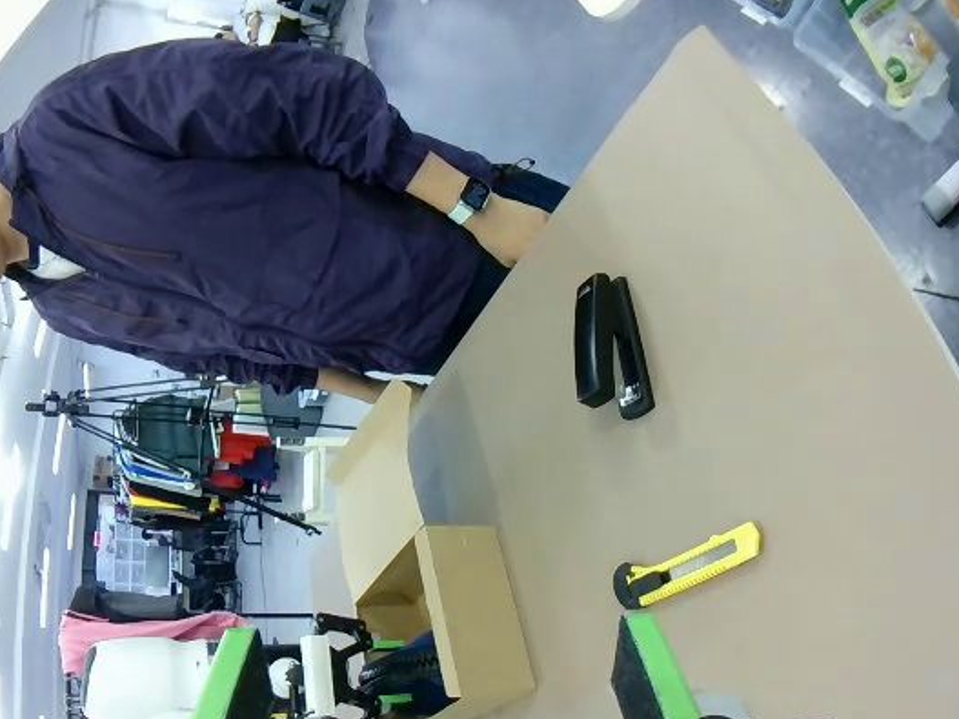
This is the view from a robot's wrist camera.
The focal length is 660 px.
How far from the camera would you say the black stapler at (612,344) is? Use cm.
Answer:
About 50.6cm
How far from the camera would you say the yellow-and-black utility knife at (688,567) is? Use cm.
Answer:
About 44.4cm
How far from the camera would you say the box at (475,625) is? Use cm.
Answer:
About 62.4cm
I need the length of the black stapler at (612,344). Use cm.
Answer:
About 11.5cm
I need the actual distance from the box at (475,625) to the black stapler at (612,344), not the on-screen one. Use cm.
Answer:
About 29.8cm
